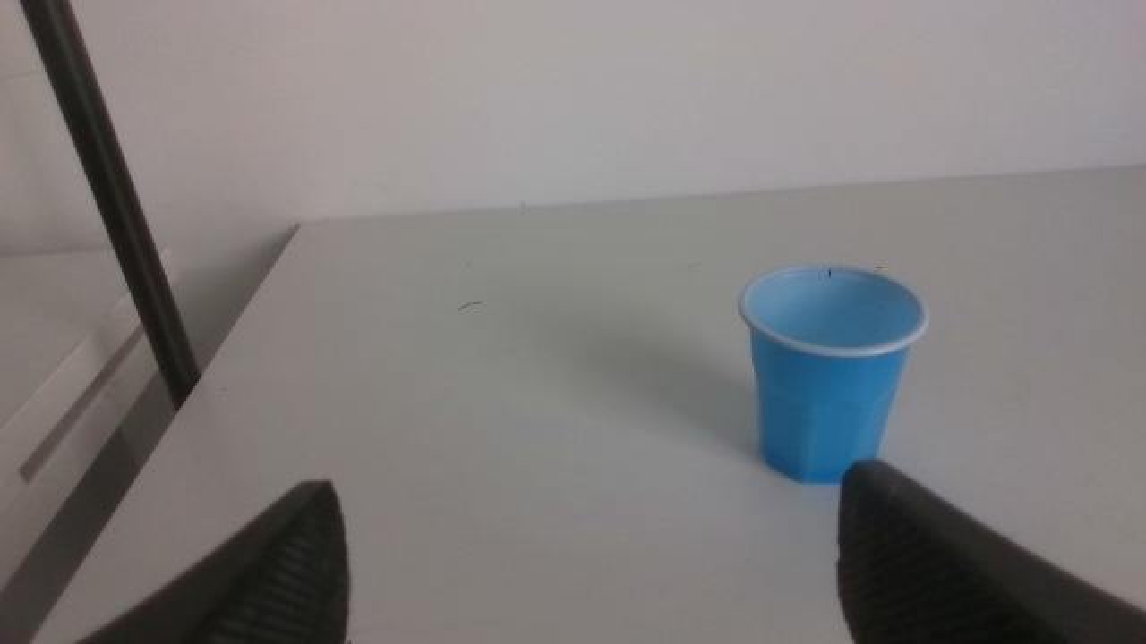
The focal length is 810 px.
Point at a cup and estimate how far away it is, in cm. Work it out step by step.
Location: (833, 371)
Edge pixels: (756, 385), (905, 362)
Apparent size = √((905 − 756)² + (385 − 362)²) = 151 px
Physical size ≈ 6.1 cm
Depth = focal length × physical size / apparent size = 810 × 6.1 / 151 = 32.7 cm
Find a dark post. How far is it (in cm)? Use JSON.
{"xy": [111, 197], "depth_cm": 42.5}
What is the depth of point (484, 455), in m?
0.39
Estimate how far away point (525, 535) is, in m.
0.34
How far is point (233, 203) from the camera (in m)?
0.65
